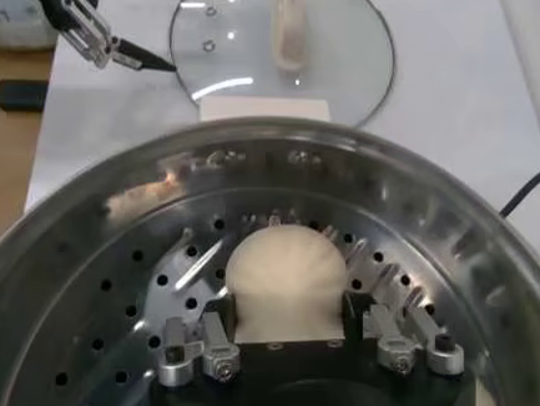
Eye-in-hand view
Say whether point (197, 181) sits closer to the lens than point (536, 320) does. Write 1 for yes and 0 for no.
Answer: 0
